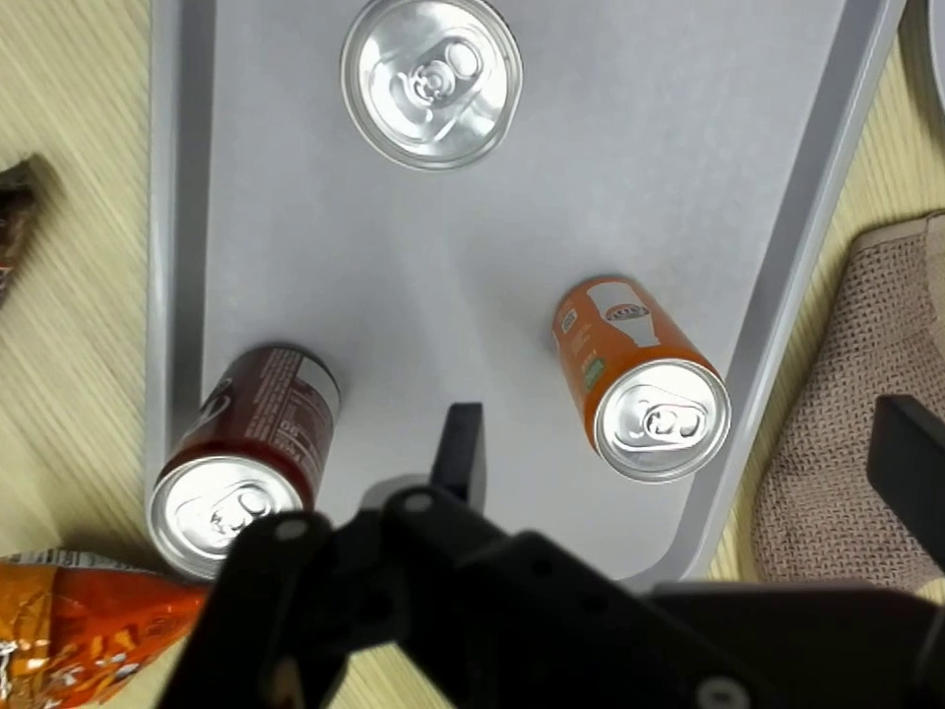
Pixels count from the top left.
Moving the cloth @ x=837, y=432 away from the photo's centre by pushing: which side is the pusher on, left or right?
left
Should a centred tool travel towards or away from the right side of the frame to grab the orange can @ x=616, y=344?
towards
